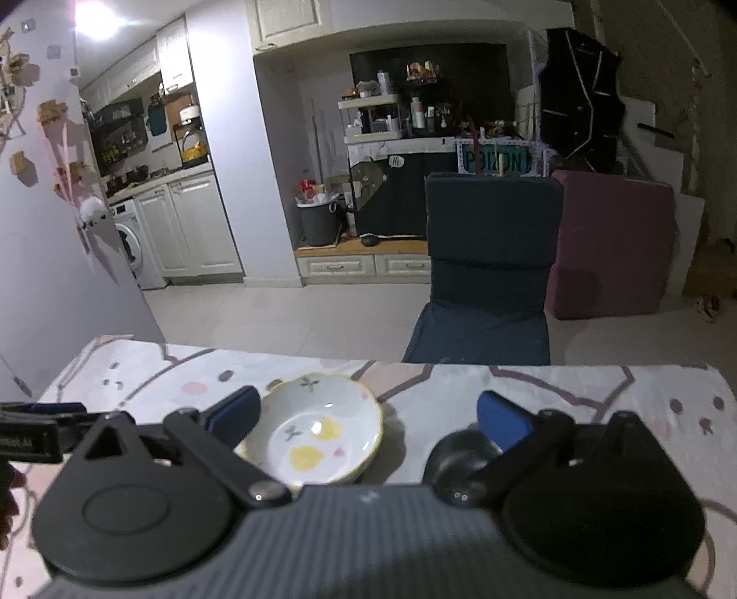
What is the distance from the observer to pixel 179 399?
437 millimetres

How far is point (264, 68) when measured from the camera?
60.45 inches

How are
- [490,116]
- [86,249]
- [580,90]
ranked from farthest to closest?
[490,116] → [580,90] → [86,249]

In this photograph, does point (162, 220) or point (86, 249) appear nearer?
point (86, 249)

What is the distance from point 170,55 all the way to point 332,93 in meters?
1.15

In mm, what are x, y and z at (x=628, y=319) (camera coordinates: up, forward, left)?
(-26, 1530, -1465)

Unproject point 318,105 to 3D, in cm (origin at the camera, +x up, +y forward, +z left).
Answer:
(138.7, 195.3, 33.5)

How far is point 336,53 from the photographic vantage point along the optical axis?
1697mm

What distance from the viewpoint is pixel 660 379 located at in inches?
13.18

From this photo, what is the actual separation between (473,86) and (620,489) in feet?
7.18

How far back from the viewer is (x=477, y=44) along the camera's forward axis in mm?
1483

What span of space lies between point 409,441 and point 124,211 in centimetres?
293.3

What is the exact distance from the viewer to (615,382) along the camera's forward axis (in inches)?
13.96

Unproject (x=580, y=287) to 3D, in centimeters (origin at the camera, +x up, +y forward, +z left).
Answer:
(13.7, 150.9, -107.7)

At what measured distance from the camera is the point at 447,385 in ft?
1.34

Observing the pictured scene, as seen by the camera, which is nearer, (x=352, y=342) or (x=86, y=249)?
(x=86, y=249)

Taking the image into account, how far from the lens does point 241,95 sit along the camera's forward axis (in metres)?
1.55

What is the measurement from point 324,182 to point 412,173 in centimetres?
67.4

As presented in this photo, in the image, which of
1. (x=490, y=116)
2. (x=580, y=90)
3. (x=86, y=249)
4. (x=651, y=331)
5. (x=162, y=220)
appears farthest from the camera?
(x=162, y=220)

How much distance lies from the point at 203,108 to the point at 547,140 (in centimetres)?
193.7

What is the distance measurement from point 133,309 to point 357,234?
4.567 ft

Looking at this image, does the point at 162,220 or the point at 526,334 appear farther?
the point at 162,220

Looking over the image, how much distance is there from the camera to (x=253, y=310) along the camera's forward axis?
2.05 meters
